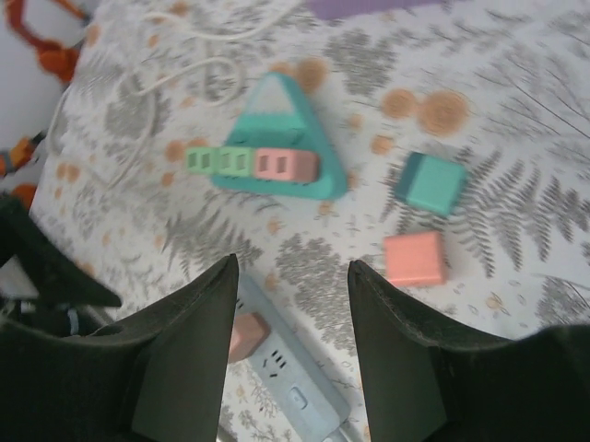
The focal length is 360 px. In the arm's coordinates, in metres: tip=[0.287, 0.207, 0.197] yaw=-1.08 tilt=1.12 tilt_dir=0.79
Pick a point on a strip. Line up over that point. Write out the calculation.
Strip: at (300, 391)
Spot straight below the gripper: (400, 273)
Offset right in the picture: about -0.090 m
Offset up in the picture: about -0.101 m
Picture right, in the arm's axes = (cos(yaw), sin(yaw)) = (cos(-1.08), sin(-1.08)) = (0.471, -0.882)
Picture up, in the arm's axes = (-sin(yaw), cos(yaw)) = (0.882, 0.471)
Move = offset right * picture right + offset up * picture up = -0.090 * (0.471, -0.882) + (-0.101) * (0.882, 0.471) = (-0.131, 0.032) m
Target = tip + move = (0.287, 0.207) + (-0.131, 0.032) = (0.156, 0.239) m
Length of the move = sqrt((-0.131)^2 + 0.032^2) = 0.135 m
Already lined up (within 0.02 m)? 0.135 >= 0.02, so no
